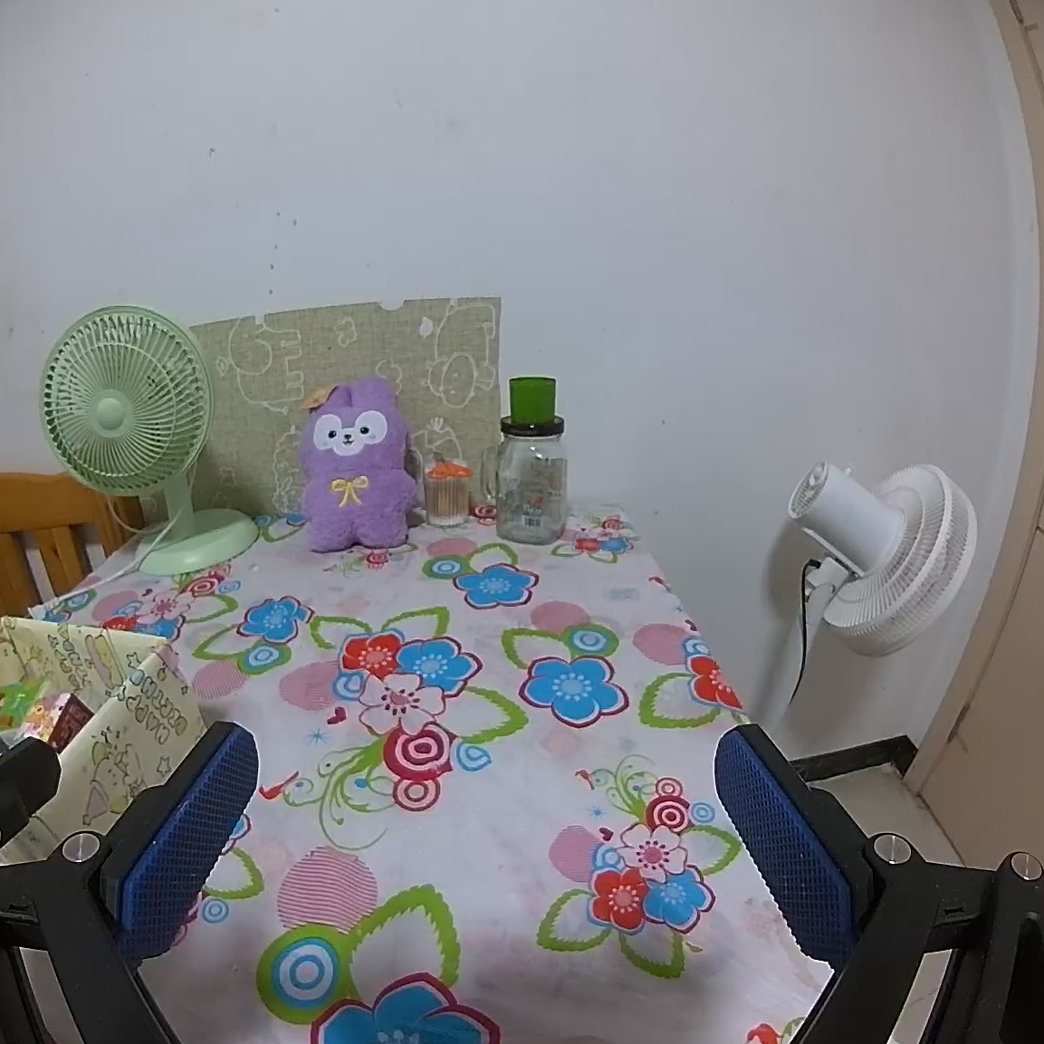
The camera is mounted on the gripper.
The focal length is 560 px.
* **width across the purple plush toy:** 125 mm
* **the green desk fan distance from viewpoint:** 479 mm
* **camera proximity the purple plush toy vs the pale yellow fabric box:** The pale yellow fabric box
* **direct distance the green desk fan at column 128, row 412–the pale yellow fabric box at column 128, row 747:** 386 mm
